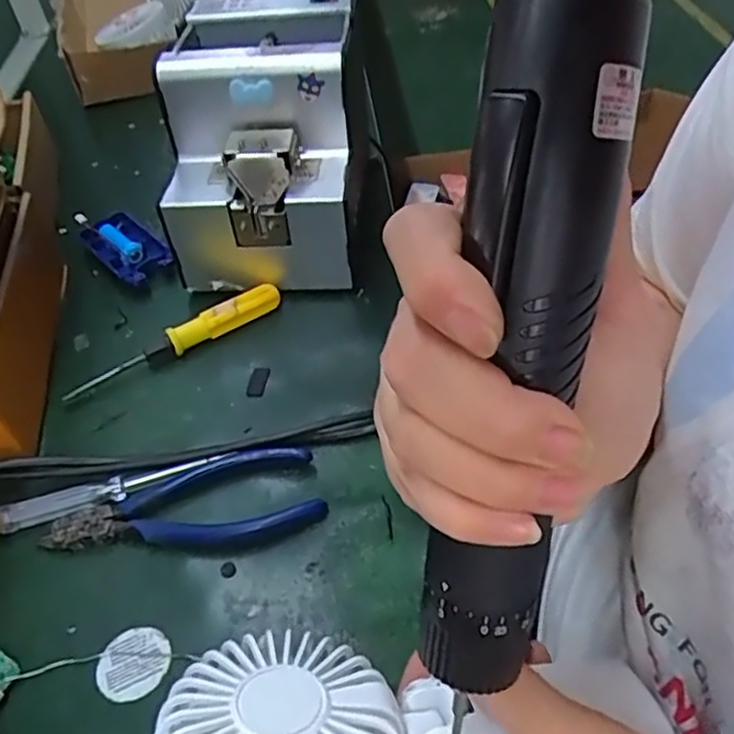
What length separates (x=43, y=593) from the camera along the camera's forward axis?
1.159ft

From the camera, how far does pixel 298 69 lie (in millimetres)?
431

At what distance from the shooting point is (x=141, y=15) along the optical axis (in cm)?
72.6

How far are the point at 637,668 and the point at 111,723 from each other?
0.239 meters

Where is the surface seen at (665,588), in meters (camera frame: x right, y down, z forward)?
(0.121, 0.090, 0.287)

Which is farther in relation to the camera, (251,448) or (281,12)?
(281,12)

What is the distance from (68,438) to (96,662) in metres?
0.143

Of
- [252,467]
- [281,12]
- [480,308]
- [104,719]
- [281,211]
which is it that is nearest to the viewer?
[480,308]

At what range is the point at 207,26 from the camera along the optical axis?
0.493 meters

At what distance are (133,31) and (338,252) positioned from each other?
46.6 centimetres

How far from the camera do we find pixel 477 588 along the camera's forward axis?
206mm

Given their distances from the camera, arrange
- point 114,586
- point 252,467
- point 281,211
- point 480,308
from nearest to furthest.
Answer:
point 480,308
point 114,586
point 252,467
point 281,211

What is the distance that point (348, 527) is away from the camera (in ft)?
1.187

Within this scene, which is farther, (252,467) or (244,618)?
(252,467)

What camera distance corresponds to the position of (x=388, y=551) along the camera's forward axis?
0.355 m

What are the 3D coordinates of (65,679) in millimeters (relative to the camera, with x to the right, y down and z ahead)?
(-141, 146, 321)

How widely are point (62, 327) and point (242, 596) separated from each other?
0.253m

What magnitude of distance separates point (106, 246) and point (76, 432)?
6.72 inches

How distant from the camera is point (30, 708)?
314mm

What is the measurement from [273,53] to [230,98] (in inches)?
1.58

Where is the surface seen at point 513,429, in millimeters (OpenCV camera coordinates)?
(36, 15, 173)

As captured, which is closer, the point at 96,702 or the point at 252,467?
the point at 96,702

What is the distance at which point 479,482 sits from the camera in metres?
0.183
